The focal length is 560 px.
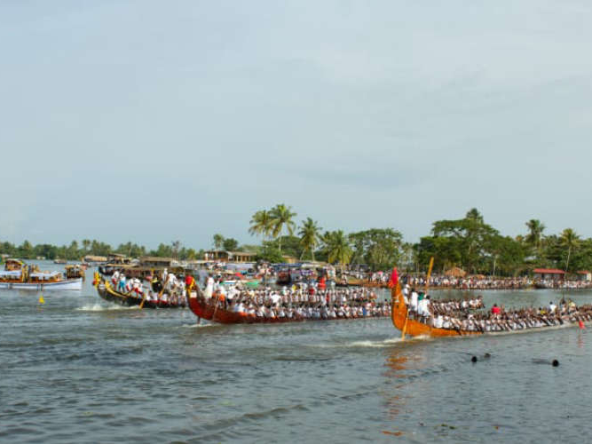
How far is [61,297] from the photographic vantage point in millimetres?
54589

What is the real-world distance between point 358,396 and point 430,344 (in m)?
11.4

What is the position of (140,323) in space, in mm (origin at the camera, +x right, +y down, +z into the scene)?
(-9414, 6170, 33895)

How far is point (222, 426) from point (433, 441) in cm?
547

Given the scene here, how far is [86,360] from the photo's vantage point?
2216cm

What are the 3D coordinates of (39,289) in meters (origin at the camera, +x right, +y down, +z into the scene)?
(-28.52, 7.57, 62.31)

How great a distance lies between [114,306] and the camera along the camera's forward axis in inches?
1749

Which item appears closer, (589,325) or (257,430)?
(257,430)

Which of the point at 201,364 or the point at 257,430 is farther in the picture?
the point at 201,364

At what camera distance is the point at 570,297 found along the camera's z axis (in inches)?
3033

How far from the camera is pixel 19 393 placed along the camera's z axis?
1713cm

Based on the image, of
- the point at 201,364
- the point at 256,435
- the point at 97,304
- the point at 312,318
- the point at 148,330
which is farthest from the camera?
the point at 97,304

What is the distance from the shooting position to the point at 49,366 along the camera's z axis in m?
20.9

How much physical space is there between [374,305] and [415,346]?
14.8m

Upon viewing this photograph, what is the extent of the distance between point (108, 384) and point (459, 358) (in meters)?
15.2

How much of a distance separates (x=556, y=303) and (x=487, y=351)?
1727 inches

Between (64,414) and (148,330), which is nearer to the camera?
(64,414)

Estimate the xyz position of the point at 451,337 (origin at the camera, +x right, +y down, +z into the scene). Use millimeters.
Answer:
(8639, 6449, 30881)

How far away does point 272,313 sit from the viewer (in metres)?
35.4

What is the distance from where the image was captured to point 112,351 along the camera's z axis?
24064 millimetres

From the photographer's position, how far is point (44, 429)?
14052 mm

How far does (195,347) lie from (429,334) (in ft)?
40.8

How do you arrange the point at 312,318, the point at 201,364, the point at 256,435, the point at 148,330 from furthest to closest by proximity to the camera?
the point at 312,318 → the point at 148,330 → the point at 201,364 → the point at 256,435
